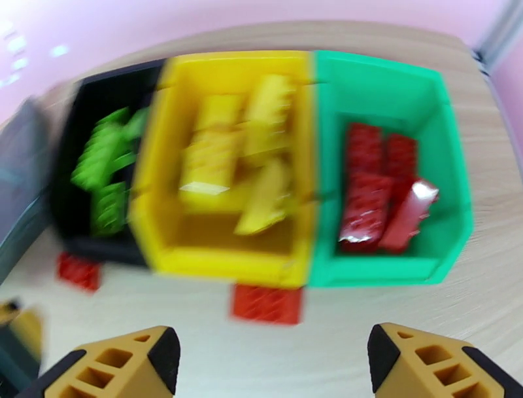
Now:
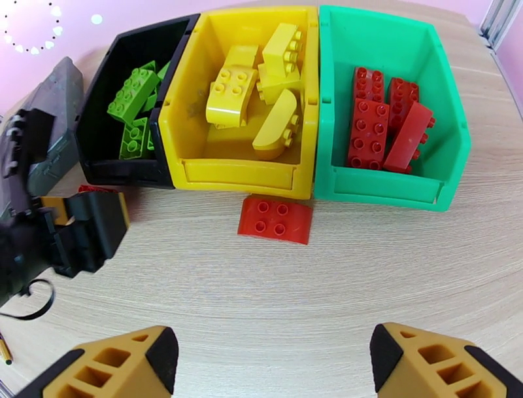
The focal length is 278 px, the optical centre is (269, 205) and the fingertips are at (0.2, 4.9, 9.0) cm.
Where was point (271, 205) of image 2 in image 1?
[261, 291]
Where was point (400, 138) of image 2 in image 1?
[399, 218]
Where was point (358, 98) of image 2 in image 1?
[354, 168]
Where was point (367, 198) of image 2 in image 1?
[362, 283]
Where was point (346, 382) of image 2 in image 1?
out of view
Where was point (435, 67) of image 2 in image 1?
[439, 125]
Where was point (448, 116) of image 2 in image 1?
[451, 192]
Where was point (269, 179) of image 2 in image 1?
[259, 272]
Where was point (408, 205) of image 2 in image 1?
[403, 284]
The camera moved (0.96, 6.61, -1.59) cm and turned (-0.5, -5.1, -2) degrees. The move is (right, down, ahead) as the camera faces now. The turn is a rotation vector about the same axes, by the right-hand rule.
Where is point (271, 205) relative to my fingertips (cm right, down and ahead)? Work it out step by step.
Same point in image 1: (261, 291)
Lens distortion: small
Corrected for the turn = (261, 291) rotated by (0.5, 5.1, 2) degrees = (283, 289)
Disparity in y = 289 - 205 = 84 px
Pixels from centre = 289 - 205 = 84 px
Depth = (focal length × move down - pixels from centre × move ahead) / disparity = (278 × 6.61 - 84 × (-1.59)) / 84 = (1837.58 - (-133.56)) / 84 = 1971.14 / 84 = 23.5 cm
Right of the camera = (x - centre x) × depth / focal length = (271 - 269) × 23.5 / 278 = 0.2 cm
Down from the camera = (y - centre y) × depth / focal length = (205 - 205) × 23.5 / 278 = 0.0 cm
From the fingertips = (right, down, depth) - fingertips = (0.2, 0.0, 23.5) - (0.2, 4.9, 9.0) = (0.0, -4.9, 14.5) cm
If I closed now, would that point be between the fingertips? no
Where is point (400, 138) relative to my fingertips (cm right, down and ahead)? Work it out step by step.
Same point in image 1: (399, 218)
Lens distortion: too large to triangulate
Depth by eye ≈ 20.1 cm
Right of the camera ≈ 10.7 cm
Down from the camera ≈ -5.5 cm
From the fingertips = (right, down, depth) - fingertips = (10.7, -5.5, 20.1) - (0.2, 4.9, 9.0) = (10.5, -10.4, 11.1) cm
If I closed now, would that point be between the fingertips? no
